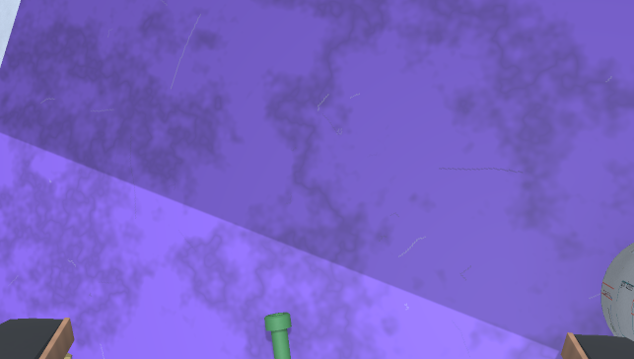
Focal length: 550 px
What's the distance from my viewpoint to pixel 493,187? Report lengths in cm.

24.1 cm.

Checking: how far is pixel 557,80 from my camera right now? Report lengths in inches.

9.3 in.

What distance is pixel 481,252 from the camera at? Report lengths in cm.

24.1 cm.

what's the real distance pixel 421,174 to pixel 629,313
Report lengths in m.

0.101 m.

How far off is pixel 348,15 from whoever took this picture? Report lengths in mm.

266 mm.

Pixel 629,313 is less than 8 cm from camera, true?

No.

